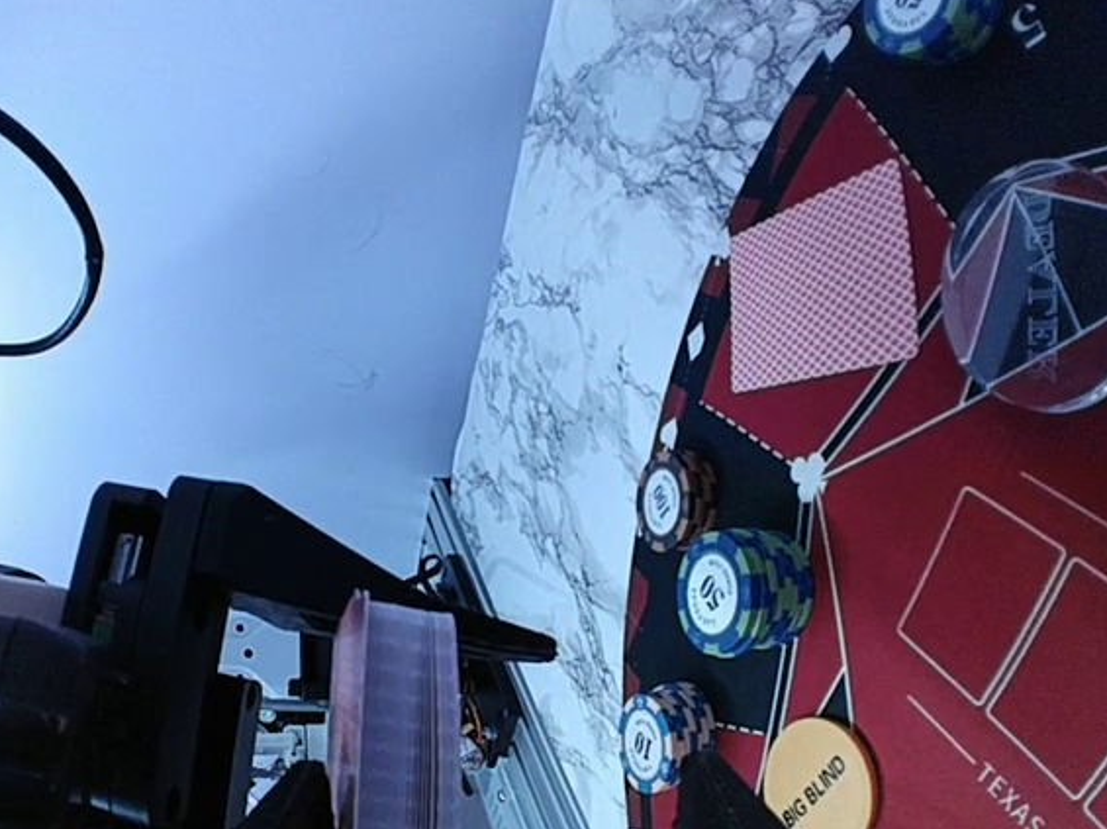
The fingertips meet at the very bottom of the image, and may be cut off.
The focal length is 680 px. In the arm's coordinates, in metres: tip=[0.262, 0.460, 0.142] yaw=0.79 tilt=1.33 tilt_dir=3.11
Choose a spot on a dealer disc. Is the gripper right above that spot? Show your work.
Dealer disc: pixel (821, 773)
Going straight down, the gripper lands at: (507, 791)
Gap right in the picture ~ -0.055 m (measured parallel to the ground, though from here the point appears right of the landing spot)
Gap up in the picture ~ -0.018 m (measured parallel to the ground, though from here the point appears above the landing spot)
Picture right, in the arm's axes = (cos(yaw), sin(yaw)) = (cos(0.79), sin(0.79)) = (0.704, 0.710)
Picture up, in the arm's axes = (-sin(yaw), cos(yaw)) = (-0.710, 0.704)
Move = gap right * picture right + gap up * picture up = -0.055 * (0.704, 0.710) + (-0.018) * (-0.710, 0.704) = (-0.026, -0.052) m
Goal = tip + move = (0.262, 0.460) + (-0.026, -0.052) = (0.236, 0.408) m
Distance to move = sqrt((-0.026)**2 + (-0.052)**2) = 0.058 m
Lined up (within 0.02 m)? 0.058 >= 0.02, so no
